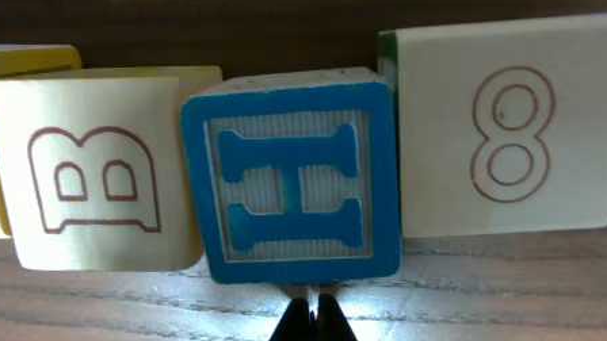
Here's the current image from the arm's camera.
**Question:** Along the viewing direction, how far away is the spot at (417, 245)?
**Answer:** 9.8 cm

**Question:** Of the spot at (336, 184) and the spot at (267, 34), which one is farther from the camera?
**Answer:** The spot at (267, 34)

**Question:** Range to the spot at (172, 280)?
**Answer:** 10.4 cm

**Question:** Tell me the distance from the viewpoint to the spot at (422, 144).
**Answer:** 6.0 cm

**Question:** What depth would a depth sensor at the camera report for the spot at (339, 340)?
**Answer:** 7.2 cm

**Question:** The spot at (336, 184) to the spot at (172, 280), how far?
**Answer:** 6.0 cm

